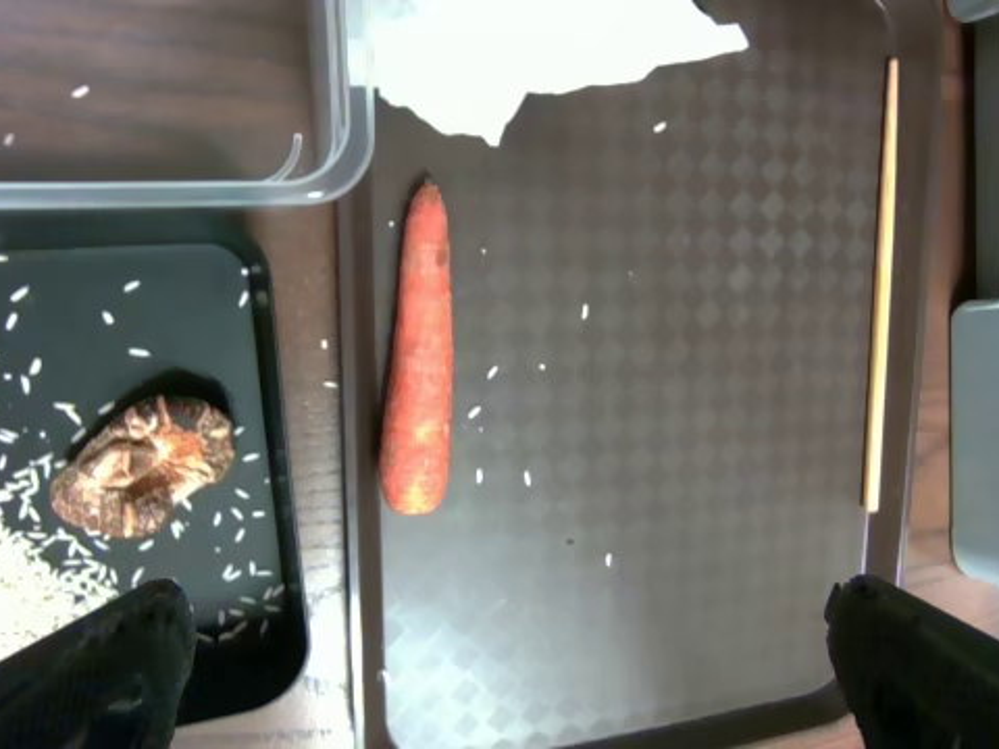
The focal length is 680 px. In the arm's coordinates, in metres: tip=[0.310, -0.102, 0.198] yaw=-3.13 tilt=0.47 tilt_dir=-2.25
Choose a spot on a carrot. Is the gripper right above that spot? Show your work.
Carrot: at (417, 419)
Spot straight below the gripper: (365, 410)
Error right in the image ≈ 0.019 m
Error up in the image ≈ -0.001 m
Image right, in the arm's axes = (cos(yaw), sin(yaw)) = (cos(-3.13), sin(-3.13)) = (-1.000, -0.012)
Image up, in the arm's axes = (-sin(yaw), cos(yaw)) = (0.012, -1.000)
Move = error right · image right + error up · image up = 0.019 · (-1.000, -0.012) + (-0.001) · (0.012, -1.000) = (-0.019, 0.001) m
Goal = tip + move = (0.310, -0.102) + (-0.019, 0.001) = (0.291, -0.101) m
Length of the move = √((-0.019)² + 0.001²) = 0.019 m
Lined up (within 0.02 m)? 0.019 < 0.02, so yes
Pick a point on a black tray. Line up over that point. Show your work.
Black tray: at (587, 610)
Spot straight below the gripper: (365, 410)
Error right in the image ≈ 0.107 m
Error up in the image ≈ -0.104 m
Image right, in the arm's axes = (cos(yaw), sin(yaw)) = (cos(-3.13), sin(-3.13)) = (-1.000, -0.012)
Image up, in the arm's axes = (-sin(yaw), cos(yaw)) = (0.012, -1.000)
Move = error right · image right + error up · image up = 0.107 · (-1.000, -0.012) + (-0.104) · (0.012, -1.000) = (-0.108, 0.103) m
Goal = tip + move = (0.310, -0.102) + (-0.108, 0.103) = (0.202, 0.001) m
Length of the move = √((-0.108)² + 0.103²) = 0.149 m
Lined up already (within 0.02 m)? 0.149 ≥ 0.02, so no
